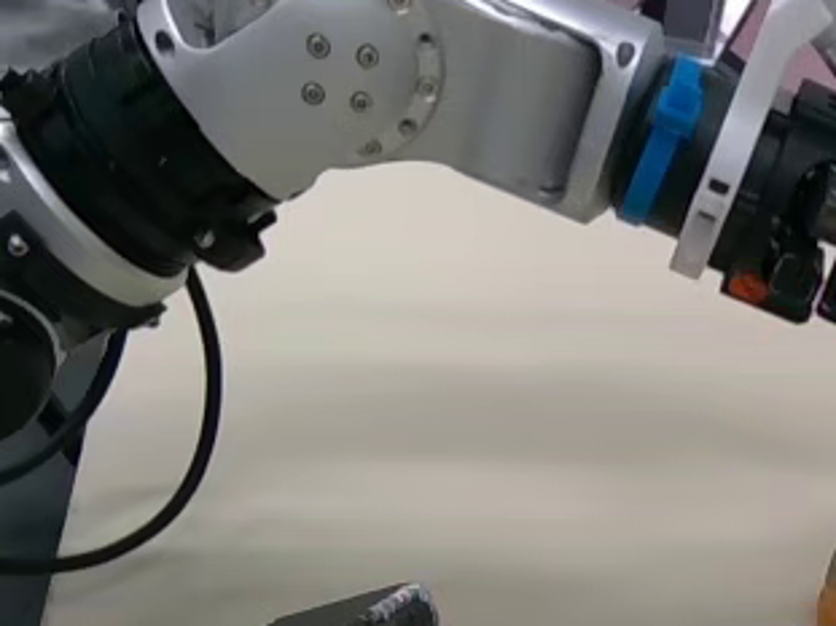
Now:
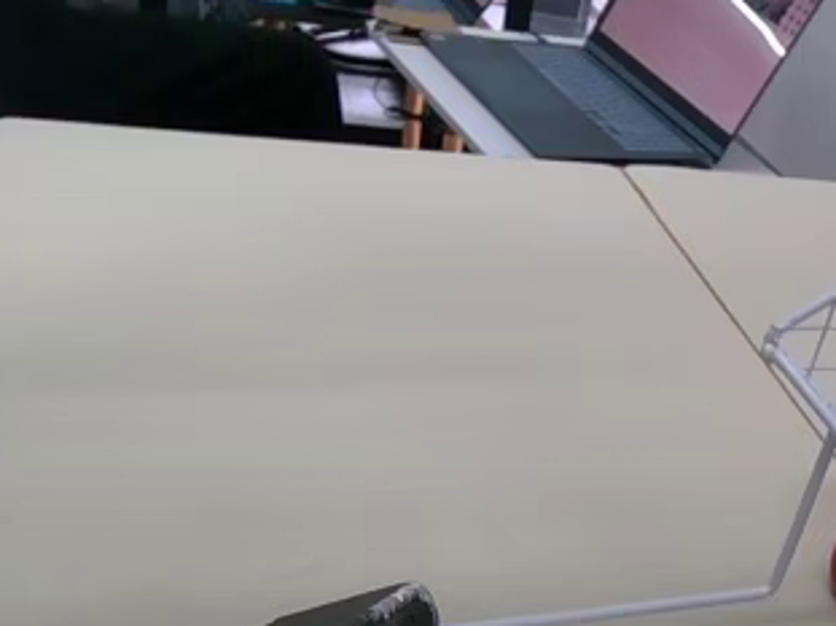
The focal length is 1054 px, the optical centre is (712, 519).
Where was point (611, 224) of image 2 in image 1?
hidden
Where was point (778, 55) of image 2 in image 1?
out of view
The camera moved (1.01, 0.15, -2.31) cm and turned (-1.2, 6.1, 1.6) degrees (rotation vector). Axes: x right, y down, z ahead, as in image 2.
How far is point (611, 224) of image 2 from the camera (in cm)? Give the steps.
Match in image 1: hidden, so can't triangulate
Estimated depth ≈ 69.0 cm
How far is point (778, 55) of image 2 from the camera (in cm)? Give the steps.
Match in image 1: out of view, so can't triangulate
Estimated depth ≈ 108.4 cm
